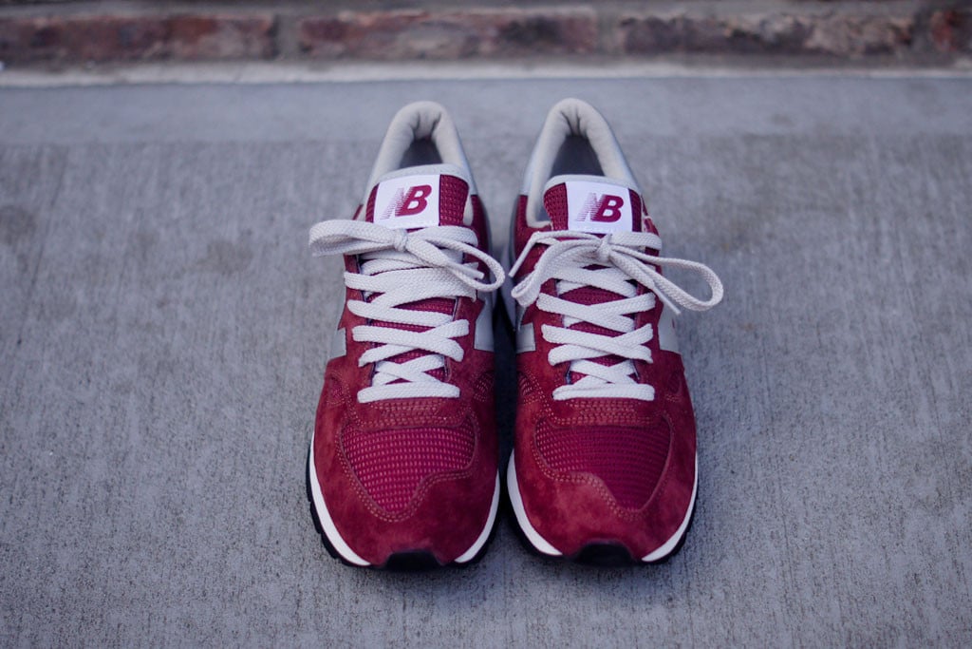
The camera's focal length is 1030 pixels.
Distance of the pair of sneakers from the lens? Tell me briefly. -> 59.9 cm from the camera.
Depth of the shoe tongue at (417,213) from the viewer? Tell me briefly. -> I'd estimate 61.1 cm.
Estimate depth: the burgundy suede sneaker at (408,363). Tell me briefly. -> 59.3 cm, roughly.
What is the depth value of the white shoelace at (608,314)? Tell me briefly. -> Its depth is about 60.6 cm.
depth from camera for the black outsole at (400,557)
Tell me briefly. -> Maybe 55.4 cm.
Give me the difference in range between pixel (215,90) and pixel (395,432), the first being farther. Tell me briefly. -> Around 24.8 cm deeper.
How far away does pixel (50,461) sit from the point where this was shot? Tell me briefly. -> That's 64.0 cm.
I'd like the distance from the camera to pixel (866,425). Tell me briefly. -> The depth is 65.2 cm.
